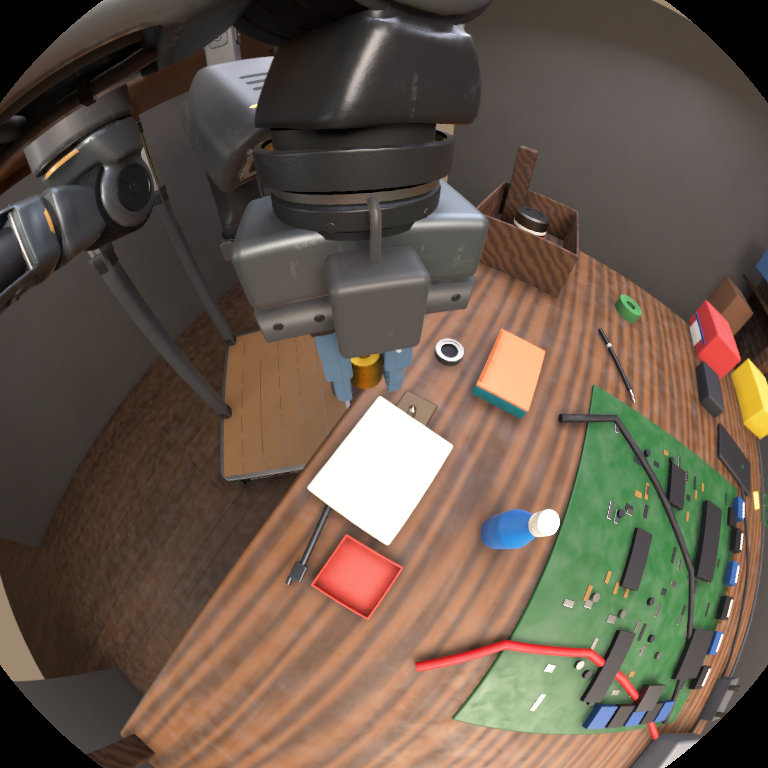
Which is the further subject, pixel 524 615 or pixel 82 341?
pixel 82 341

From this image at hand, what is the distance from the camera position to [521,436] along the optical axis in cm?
44.0

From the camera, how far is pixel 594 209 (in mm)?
1116

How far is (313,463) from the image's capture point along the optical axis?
417 millimetres

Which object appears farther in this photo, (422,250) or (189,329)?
(189,329)

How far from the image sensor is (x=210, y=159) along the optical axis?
0.359 feet

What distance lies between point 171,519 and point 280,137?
148.8 cm

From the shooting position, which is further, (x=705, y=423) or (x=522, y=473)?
(x=705, y=423)

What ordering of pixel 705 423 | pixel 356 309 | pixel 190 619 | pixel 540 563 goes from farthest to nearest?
pixel 190 619, pixel 705 423, pixel 540 563, pixel 356 309

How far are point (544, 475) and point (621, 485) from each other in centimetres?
17.7

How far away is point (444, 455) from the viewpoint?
1.360 ft

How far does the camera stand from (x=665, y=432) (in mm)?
422

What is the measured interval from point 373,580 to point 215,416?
1241 mm

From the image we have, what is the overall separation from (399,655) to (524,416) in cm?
43.1

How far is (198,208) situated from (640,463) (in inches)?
83.83

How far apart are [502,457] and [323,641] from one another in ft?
1.277

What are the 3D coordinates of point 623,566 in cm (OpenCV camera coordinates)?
(41.1, 31.3, 29.7)

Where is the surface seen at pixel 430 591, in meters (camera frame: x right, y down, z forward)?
(0.064, 0.285, 0.319)

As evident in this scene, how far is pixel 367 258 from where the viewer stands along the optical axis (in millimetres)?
86

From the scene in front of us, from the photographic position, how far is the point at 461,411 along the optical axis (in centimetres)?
46.5

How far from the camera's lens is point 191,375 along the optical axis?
81.8cm

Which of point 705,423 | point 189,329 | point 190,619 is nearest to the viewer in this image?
point 705,423

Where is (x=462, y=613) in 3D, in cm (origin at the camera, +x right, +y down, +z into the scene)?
(10.9, 31.9, 29.9)
